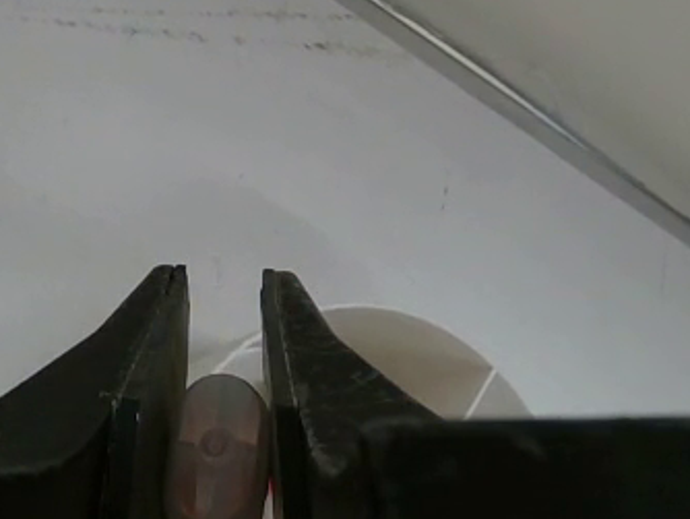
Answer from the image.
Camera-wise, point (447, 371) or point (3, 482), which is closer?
point (3, 482)
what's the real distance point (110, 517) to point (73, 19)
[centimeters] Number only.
31.7
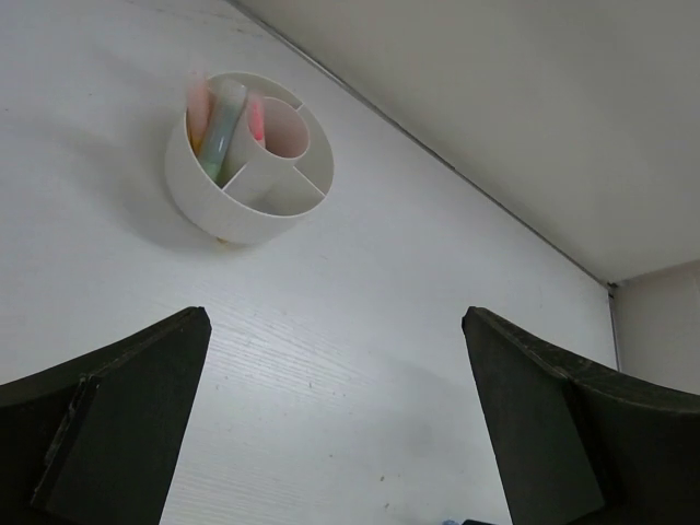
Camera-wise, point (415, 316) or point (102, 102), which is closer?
point (102, 102)
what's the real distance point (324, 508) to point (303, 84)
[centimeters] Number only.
50.8
